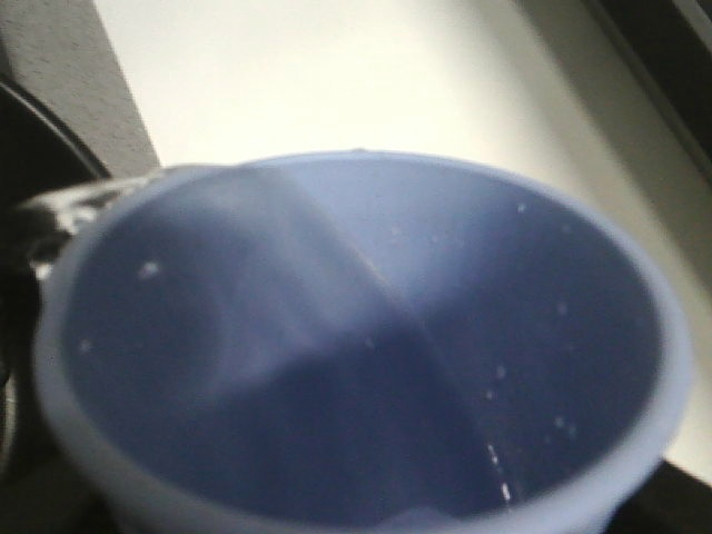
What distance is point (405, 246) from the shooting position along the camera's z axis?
142 millimetres

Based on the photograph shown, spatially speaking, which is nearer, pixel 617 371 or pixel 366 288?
pixel 617 371

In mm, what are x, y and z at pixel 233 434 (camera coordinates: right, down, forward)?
(-28, 40, 122)

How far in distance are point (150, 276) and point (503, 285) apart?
0.079 m

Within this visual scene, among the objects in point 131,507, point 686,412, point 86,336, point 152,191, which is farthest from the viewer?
point 686,412

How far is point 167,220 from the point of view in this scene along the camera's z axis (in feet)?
0.386

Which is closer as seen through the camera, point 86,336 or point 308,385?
point 86,336

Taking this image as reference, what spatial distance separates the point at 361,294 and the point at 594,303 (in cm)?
5.8

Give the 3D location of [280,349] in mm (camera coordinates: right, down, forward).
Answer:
(-20, 24, 137)

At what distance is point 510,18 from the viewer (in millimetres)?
322

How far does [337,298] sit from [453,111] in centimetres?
22.8

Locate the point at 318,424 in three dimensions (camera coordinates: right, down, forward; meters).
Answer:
(-0.010, 0.043, 0.138)

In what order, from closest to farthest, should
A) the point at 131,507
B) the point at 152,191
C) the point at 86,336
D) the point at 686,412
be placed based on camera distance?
the point at 131,507, the point at 86,336, the point at 152,191, the point at 686,412

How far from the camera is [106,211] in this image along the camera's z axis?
10.8 centimetres

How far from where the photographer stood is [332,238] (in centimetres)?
14.2

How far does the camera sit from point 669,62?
0.752 ft

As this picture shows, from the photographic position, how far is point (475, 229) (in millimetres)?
133

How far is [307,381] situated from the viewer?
13.9 cm

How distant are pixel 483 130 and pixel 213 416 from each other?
0.262 m

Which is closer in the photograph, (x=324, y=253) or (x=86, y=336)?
(x=86, y=336)

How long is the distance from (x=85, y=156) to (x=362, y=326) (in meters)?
0.107

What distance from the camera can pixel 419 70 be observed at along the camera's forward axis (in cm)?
34.8
